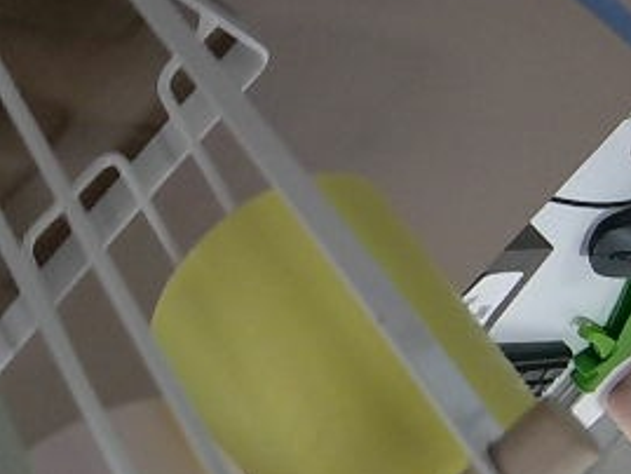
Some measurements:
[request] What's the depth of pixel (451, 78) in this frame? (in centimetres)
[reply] Pixel (451, 78) sits about 40.6 centimetres away.
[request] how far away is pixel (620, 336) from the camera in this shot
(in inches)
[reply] Somewhere near 39.5 inches.
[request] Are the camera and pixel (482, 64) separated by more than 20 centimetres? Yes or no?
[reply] Yes
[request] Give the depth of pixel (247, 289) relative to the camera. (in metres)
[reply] 0.248 metres, roughly.
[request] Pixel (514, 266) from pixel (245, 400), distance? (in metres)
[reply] 0.419 metres
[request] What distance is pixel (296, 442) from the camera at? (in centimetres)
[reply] About 24.1 centimetres from the camera.
